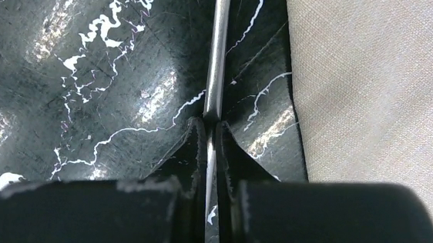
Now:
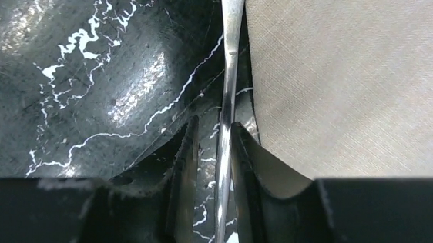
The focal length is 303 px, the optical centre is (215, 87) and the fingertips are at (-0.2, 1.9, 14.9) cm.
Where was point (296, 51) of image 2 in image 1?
[341, 27]
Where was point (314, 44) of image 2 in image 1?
[360, 17]
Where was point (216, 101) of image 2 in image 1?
[250, 88]
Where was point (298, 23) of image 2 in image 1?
out of view
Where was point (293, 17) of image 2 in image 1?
out of view
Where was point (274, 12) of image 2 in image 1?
out of view
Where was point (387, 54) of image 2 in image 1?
out of view
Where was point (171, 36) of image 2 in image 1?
[199, 18]
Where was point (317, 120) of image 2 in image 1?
[367, 106]
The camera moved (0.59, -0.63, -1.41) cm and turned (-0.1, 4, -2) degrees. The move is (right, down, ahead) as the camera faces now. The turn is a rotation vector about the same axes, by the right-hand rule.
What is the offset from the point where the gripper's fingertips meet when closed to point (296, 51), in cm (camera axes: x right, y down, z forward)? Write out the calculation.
Match in image 1: (341, 27)
Lens distortion: small
With the camera's turn undone = (341, 27) rotated by (0.1, -4, 2) degrees = (319, 32)
Shift in x = 319 − 296 = 23 px
Pixels from centre = 319 − 215 = 104 px
Depth = (focal length × move right − pixels from centre × move ahead) / shift = (303 × 0.59 − 104 × (-1.41)) / 23 = (178.77 − (-146.64)) / 23 = 325.41 / 23 = 14.1 cm
Right of the camera = (x − centre x) × depth / focal length = (296 − 215) × 14.1 / 303 = 3.8 cm
Down from the camera = (y − centre y) × depth / focal length = (51 − 87) × 14.1 / 303 = -1.7 cm
Offset = (right, down, depth) − fingertips = (3.8, -1.7, 14.1) − (-0.2, 1.9, 14.9) = (4.0, -3.6, -0.8) cm
Would closing now pinch that exact spot? no
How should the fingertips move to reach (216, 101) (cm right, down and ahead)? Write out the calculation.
Match in image 1: (250, 88)
Lens distortion: small
With the camera's turn undone = (250, 88) rotated by (0.1, -4, 2) degrees = (229, 88)
Shift in x = 229 − 216 = 13 px
Pixels from centre = 229 − 215 = 14 px
Depth = (focal length × move right − pixels from centre × move ahead) / shift = (303 × 0.59 − 14 × (-1.41)) / 13 = (178.77 − (-19.74)) / 13 = 198.51 / 13 = 15.3 cm
Right of the camera = (x − centre x) × depth / focal length = (216 − 215) × 15.3 / 303 = 0.1 cm
Down from the camera = (y − centre y) × depth / focal length = (101 − 87) × 15.3 / 303 = 0.7 cm
Offset = (right, down, depth) − fingertips = (0.1, 0.7, 15.3) − (-0.2, 1.9, 14.9) = (0.3, -1.2, 0.4) cm
Would closing now pinch that exact spot? maybe
